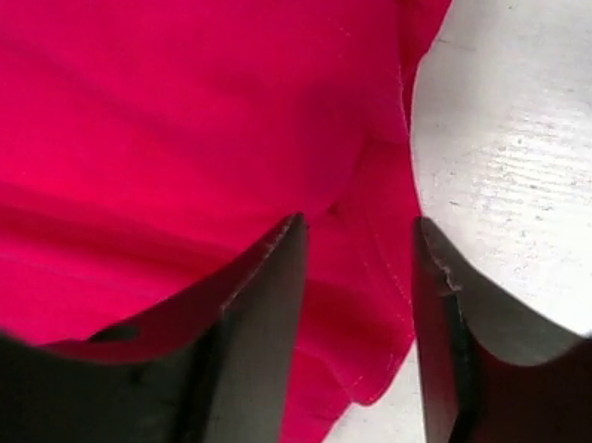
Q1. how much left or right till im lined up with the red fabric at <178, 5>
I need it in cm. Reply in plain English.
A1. Compared with the fingertips, the red fabric at <178, 5> sits off to the side by 6.4 centimeters to the left.

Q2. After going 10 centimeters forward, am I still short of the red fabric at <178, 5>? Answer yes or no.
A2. no

